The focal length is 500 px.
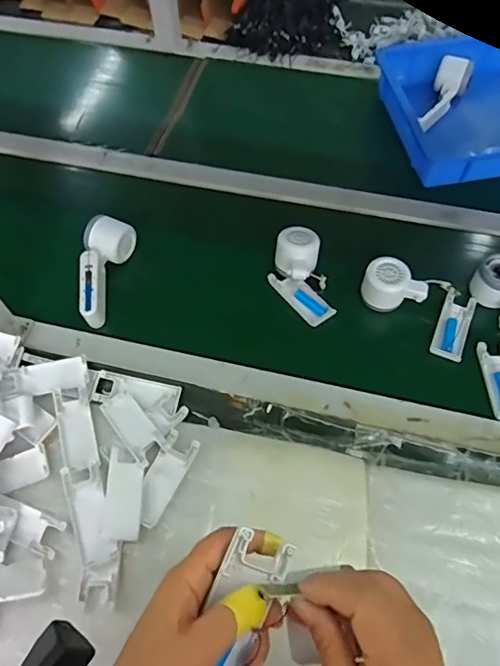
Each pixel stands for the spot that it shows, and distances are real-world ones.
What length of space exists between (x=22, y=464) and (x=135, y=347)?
196 millimetres

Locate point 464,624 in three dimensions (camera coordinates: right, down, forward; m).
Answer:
(0.214, 0.291, 0.505)

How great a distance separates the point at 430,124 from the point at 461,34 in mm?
209

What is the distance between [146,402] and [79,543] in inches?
6.59

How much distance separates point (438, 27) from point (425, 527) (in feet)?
2.911

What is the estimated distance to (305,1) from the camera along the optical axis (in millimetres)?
1051

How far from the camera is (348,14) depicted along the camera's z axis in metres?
1.049

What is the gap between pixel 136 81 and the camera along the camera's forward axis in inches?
40.91

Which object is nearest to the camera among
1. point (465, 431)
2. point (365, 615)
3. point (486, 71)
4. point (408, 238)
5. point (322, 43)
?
point (365, 615)

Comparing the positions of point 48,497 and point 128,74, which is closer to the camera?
point 48,497

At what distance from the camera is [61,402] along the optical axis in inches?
23.78

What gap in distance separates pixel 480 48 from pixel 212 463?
86.4 cm

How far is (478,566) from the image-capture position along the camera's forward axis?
1.731 feet

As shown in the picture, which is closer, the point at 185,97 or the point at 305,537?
the point at 305,537

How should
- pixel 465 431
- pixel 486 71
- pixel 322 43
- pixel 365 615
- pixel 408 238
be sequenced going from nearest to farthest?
pixel 365 615 → pixel 465 431 → pixel 408 238 → pixel 486 71 → pixel 322 43

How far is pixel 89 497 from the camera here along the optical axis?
547 mm

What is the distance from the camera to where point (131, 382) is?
628 millimetres

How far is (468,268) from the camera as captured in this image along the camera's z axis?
2.336ft

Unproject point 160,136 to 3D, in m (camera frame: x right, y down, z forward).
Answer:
(-0.158, -0.347, 0.892)

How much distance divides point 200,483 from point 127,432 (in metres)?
0.103

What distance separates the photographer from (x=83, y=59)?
1.039 meters

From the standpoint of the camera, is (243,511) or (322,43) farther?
(322,43)

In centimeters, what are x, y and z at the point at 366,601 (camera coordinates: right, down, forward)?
(6.5, 14.9, 28.0)
